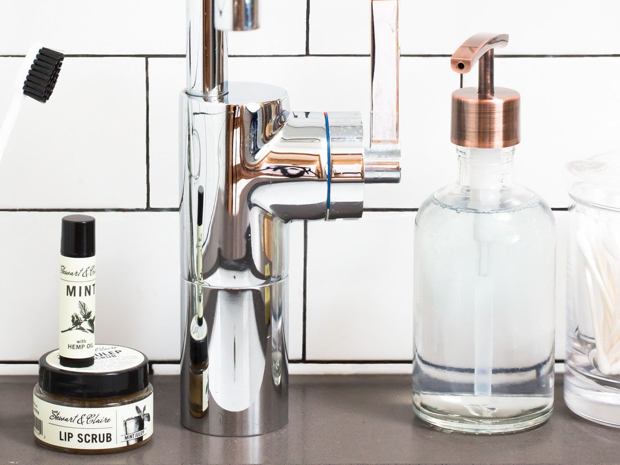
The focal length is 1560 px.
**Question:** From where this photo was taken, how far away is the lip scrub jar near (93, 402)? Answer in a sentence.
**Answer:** The lip scrub jar near (93, 402) sits 69.9 centimetres from the camera.

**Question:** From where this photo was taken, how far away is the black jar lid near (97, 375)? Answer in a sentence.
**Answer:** The black jar lid near (97, 375) sits 69.5 centimetres from the camera.

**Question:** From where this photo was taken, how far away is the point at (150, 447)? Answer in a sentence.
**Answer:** The point at (150, 447) sits 70.1 centimetres from the camera.

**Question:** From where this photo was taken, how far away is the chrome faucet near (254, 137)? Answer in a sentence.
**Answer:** The chrome faucet near (254, 137) sits 70.0 centimetres from the camera.

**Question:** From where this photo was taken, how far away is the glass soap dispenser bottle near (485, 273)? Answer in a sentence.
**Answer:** The glass soap dispenser bottle near (485, 273) sits 71.7 centimetres from the camera.

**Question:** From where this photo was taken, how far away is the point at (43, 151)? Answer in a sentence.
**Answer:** The point at (43, 151) sits 77.8 centimetres from the camera.

